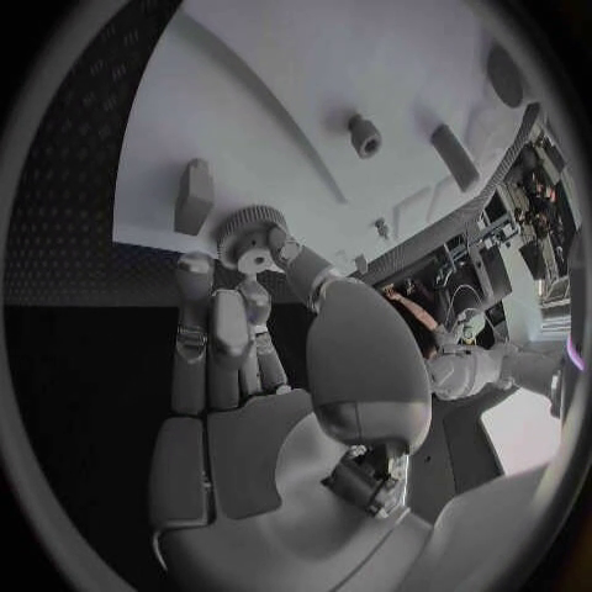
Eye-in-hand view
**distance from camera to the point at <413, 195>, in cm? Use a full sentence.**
Relative to the camera, the point at <413, 195> sits at a depth of 15 centimetres.

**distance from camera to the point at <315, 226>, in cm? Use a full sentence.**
Relative to the camera, the point at <315, 226> sits at a depth of 16 centimetres.

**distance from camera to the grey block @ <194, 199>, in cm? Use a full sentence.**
Relative to the camera, the grey block @ <194, 199> sits at a depth of 6 centimetres.

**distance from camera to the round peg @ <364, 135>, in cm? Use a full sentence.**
Relative to the camera, the round peg @ <364, 135> sits at a depth of 5 centimetres.

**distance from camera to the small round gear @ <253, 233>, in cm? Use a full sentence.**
Relative to the camera, the small round gear @ <253, 233> sits at a depth of 11 centimetres.

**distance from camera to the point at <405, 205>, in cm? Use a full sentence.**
Relative to the camera, the point at <405, 205> sits at a depth of 16 centimetres.

